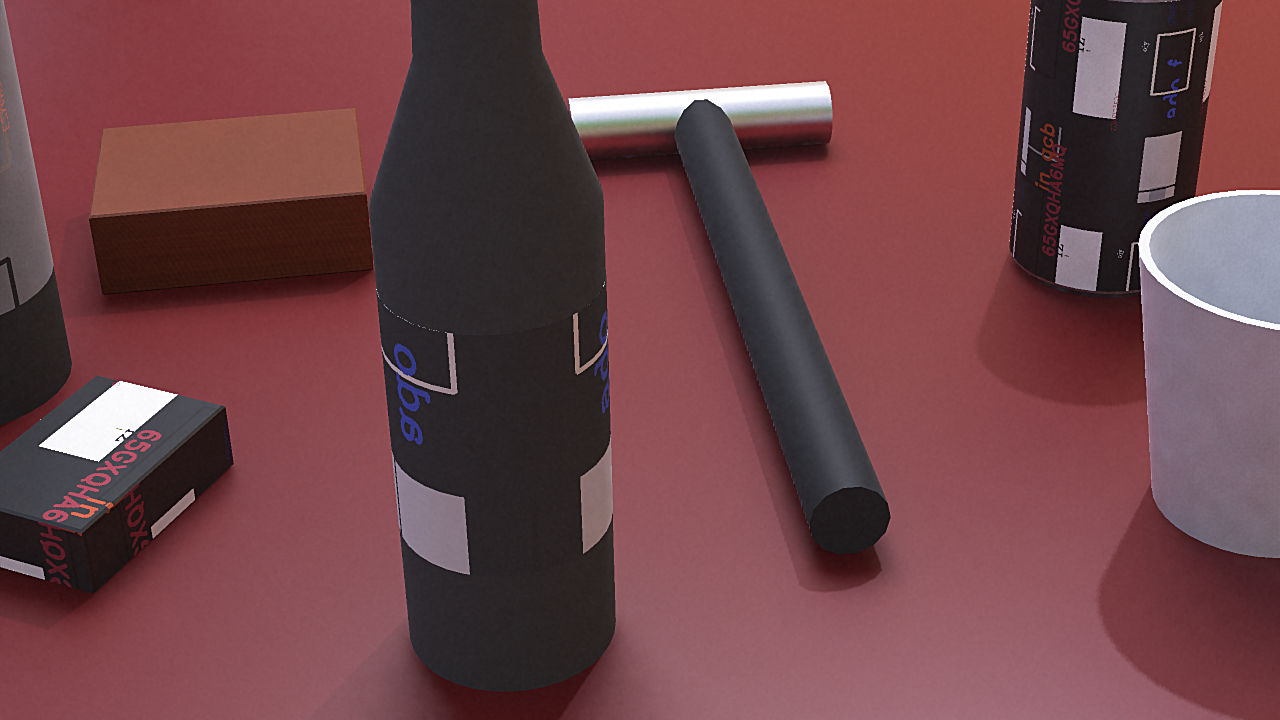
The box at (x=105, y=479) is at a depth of 24.0 inches.
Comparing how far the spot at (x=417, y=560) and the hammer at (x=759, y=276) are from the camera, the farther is the hammer at (x=759, y=276).
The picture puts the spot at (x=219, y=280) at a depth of 30.1 inches.
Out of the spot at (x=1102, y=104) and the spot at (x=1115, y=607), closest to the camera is the spot at (x=1115, y=607).
